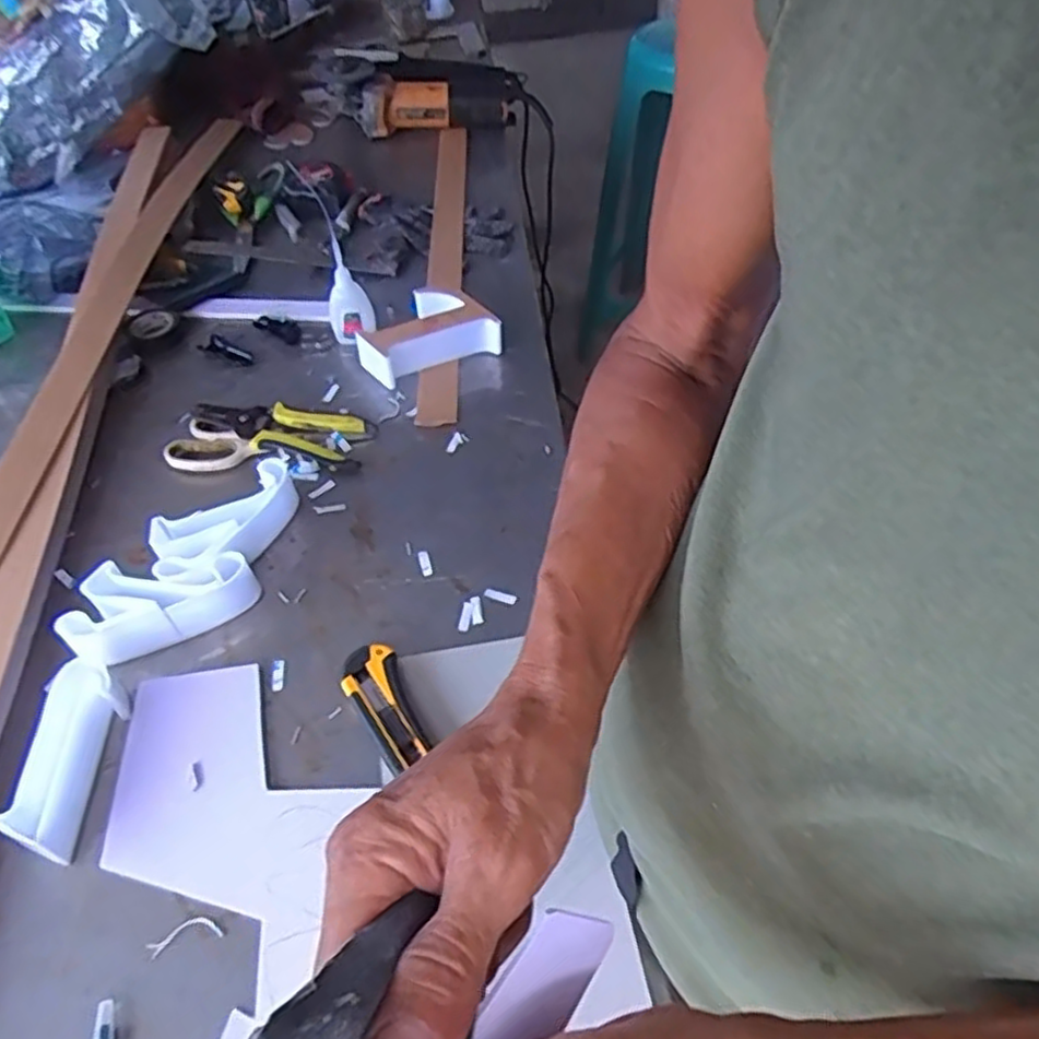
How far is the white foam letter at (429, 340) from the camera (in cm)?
79.4
